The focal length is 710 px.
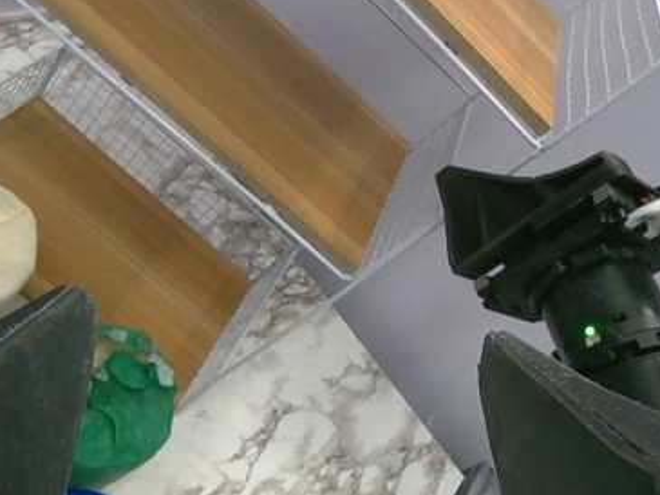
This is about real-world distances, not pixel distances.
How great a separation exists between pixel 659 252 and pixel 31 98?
23.90 inches

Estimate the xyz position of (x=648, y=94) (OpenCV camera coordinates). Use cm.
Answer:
(29.3, -14.1, 66.2)

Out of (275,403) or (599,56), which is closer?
(599,56)

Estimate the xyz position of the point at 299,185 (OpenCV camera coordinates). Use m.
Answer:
(-0.022, -0.043, 0.494)

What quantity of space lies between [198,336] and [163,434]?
0.20m

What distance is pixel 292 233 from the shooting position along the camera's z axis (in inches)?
18.68

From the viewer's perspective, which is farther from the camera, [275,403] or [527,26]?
[275,403]

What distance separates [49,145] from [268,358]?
0.30 metres

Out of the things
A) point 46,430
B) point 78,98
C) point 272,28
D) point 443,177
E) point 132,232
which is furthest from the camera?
point 78,98

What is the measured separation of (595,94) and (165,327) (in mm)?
432

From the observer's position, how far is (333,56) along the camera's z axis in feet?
2.49

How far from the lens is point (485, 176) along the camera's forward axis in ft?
1.30

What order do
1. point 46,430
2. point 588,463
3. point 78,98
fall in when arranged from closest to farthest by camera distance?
1. point 588,463
2. point 46,430
3. point 78,98

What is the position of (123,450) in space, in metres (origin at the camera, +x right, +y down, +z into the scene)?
(-0.135, 0.133, 0.455)

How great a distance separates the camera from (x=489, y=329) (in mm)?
800

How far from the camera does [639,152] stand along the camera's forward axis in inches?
26.95

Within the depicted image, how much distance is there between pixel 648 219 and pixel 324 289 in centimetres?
54.6

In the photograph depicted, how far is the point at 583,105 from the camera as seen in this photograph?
0.39 metres

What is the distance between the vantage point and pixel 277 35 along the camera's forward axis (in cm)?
58.0

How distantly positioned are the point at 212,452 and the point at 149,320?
133mm

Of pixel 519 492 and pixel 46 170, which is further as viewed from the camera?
pixel 46 170

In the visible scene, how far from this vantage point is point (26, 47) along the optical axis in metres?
0.74

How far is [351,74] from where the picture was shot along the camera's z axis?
0.76 meters
